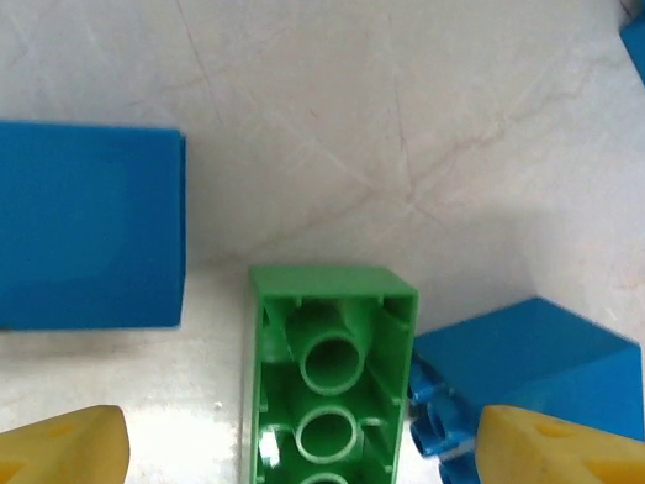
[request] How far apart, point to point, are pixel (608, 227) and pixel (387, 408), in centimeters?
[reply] That's roughly 8 cm.
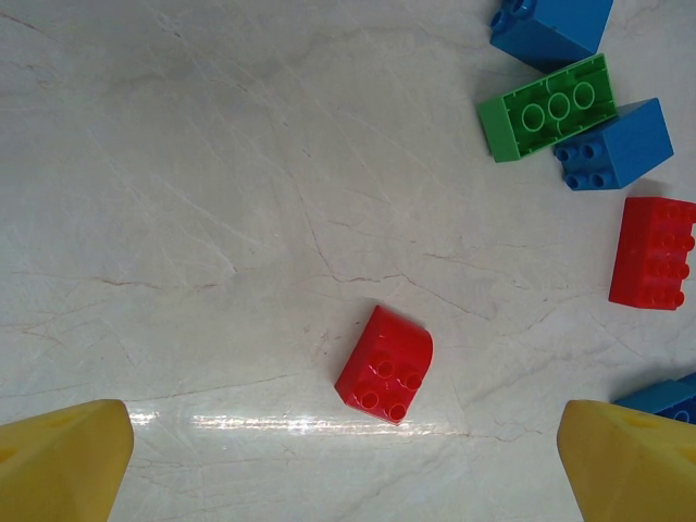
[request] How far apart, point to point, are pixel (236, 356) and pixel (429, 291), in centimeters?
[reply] That's roughly 10 cm.
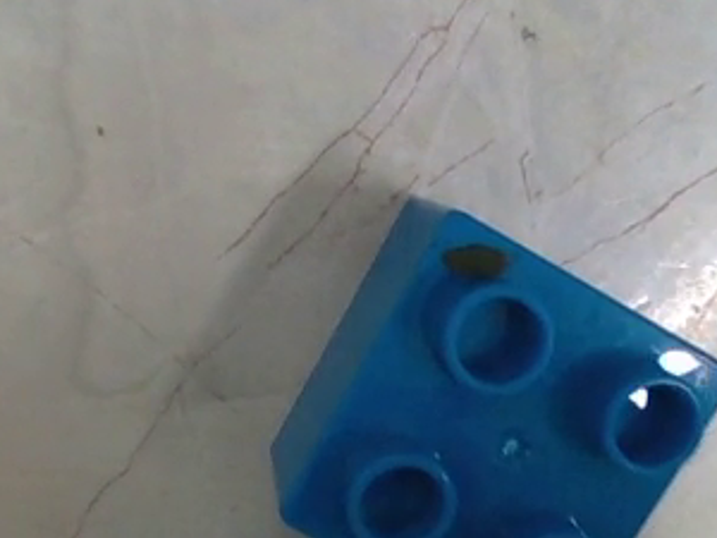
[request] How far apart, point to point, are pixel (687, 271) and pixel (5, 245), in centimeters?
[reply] That's roughly 7 cm.
